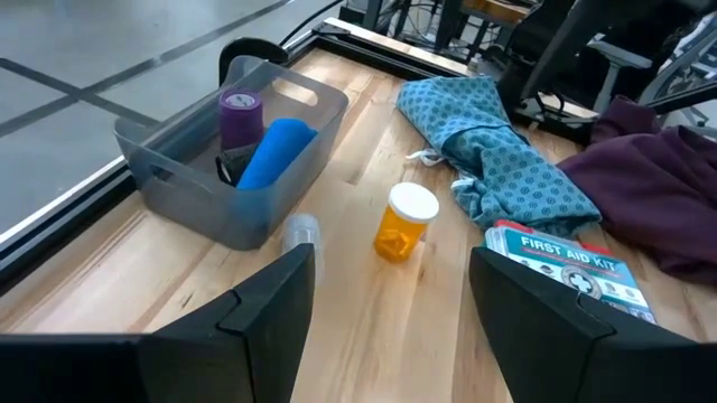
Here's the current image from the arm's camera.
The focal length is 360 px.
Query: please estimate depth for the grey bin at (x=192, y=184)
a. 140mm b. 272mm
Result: b
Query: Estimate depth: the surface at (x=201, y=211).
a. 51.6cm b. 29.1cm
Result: b
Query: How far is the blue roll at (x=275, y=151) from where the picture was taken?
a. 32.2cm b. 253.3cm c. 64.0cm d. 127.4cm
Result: a
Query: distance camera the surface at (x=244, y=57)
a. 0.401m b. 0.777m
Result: a
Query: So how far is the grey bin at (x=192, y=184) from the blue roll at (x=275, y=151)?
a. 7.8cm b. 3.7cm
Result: a
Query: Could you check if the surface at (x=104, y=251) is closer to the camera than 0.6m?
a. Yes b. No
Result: a
